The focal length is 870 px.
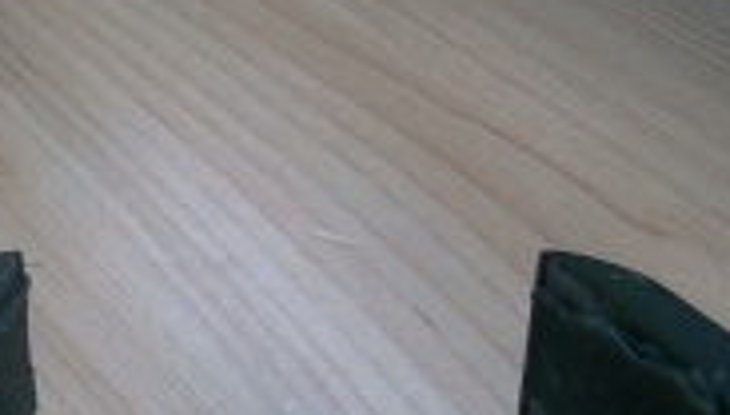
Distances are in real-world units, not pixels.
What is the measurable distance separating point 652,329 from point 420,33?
0.150 metres

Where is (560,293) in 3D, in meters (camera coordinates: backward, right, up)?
(-0.083, 0.017, -0.008)

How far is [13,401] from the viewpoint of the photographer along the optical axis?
8.2cm

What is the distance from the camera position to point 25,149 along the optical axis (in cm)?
18.8

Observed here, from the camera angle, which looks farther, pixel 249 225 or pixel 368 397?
pixel 249 225

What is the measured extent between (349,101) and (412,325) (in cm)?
5.8

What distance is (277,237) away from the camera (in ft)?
0.585

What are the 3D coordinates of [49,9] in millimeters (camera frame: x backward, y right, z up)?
(-215, -81, 51)

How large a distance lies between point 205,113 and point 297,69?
0.025m

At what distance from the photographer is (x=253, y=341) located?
0.538 feet

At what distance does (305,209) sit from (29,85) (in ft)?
0.248

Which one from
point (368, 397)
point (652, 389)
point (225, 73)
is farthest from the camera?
point (225, 73)

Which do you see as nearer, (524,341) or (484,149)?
(524,341)

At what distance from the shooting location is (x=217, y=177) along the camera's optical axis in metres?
0.187

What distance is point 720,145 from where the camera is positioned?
0.653ft

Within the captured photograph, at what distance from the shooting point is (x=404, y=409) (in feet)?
0.519

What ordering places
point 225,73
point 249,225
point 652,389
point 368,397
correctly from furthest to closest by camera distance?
point 225,73, point 249,225, point 368,397, point 652,389

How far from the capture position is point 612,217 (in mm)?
186

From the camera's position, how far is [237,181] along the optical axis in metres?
0.186

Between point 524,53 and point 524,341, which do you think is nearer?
point 524,341

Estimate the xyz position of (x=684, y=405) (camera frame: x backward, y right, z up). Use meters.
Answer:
(-0.068, 0.023, -0.015)

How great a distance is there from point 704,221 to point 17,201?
14.2 cm
